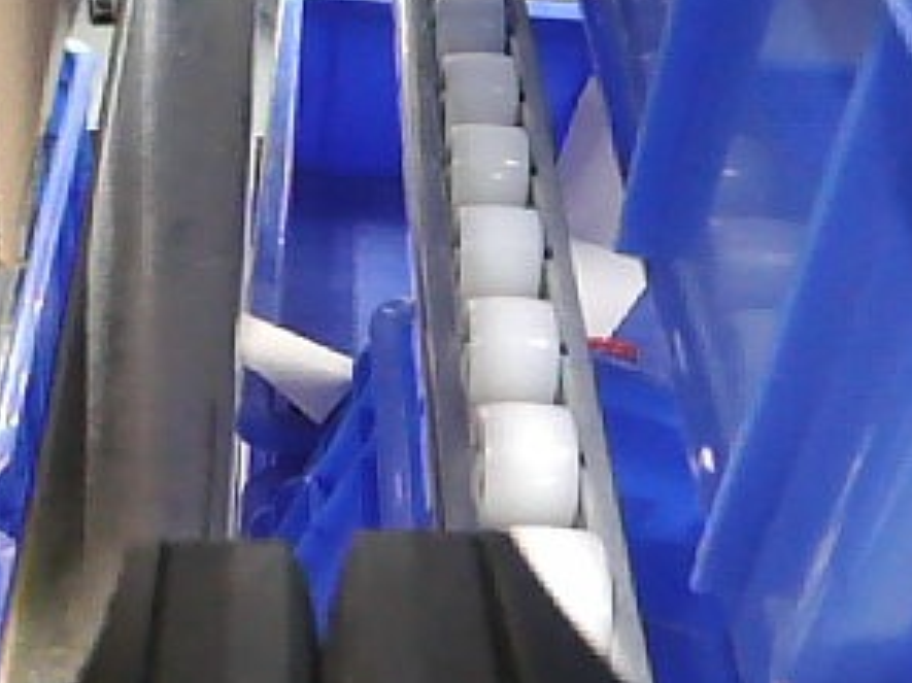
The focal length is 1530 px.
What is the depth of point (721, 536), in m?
0.294
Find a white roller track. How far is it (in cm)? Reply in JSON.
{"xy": [505, 310], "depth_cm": 38.7}
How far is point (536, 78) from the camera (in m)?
0.468
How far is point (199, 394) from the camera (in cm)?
34.7
